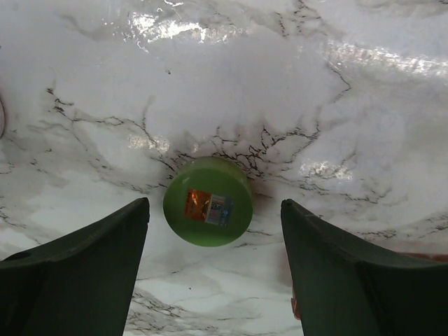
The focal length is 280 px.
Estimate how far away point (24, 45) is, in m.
0.141
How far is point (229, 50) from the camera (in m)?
0.136
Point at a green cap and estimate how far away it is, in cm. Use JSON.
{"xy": [208, 183], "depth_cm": 14.2}
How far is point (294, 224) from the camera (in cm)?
12.1
